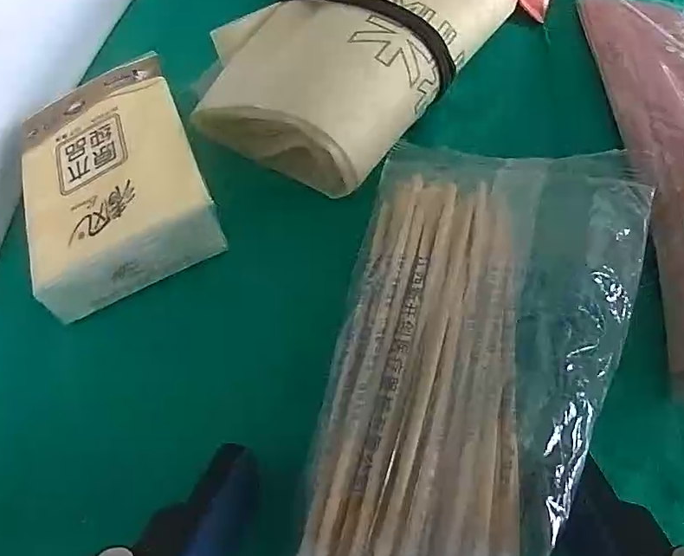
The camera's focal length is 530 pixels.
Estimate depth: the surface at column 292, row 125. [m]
0.14

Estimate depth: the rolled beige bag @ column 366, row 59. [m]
0.14

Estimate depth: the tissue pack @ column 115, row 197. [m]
0.13

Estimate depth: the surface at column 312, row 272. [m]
0.14

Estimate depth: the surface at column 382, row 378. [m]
0.11

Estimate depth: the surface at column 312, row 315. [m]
0.14

